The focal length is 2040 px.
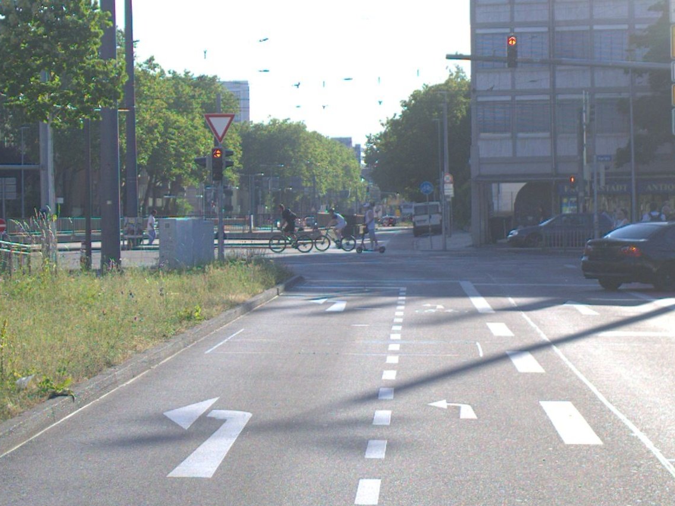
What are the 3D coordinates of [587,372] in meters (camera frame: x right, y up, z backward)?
(2.40, -1.14, -19.69)

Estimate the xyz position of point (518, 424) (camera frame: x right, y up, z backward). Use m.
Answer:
(1.31, -1.23, -14.83)

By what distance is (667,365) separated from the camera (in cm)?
2057

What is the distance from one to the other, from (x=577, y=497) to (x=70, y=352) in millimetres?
8850

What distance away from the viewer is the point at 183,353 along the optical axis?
20825 millimetres

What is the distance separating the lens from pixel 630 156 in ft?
250

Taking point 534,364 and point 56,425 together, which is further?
point 534,364

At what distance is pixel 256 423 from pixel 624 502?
13.9 feet

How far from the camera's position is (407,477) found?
11.8m

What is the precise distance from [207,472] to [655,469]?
268cm

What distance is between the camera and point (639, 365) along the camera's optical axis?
20.6 m

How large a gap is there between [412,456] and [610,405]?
13.0 feet

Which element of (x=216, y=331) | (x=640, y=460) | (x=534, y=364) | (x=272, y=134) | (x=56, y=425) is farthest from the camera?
(x=272, y=134)

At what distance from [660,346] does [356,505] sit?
43.9 feet

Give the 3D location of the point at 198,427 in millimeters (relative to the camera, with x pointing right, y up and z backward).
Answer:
(-986, -1227, -14458)

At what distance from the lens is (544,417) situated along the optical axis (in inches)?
602

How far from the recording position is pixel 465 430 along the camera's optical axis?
14393 millimetres

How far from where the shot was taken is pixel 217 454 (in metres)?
12.9

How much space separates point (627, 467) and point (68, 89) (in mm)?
19874

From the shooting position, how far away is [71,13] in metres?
30.9

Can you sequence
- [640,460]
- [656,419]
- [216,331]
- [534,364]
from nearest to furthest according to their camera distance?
[640,460] → [656,419] → [534,364] → [216,331]

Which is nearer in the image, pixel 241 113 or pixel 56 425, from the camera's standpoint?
pixel 56 425

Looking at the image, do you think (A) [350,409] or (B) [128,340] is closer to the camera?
(A) [350,409]
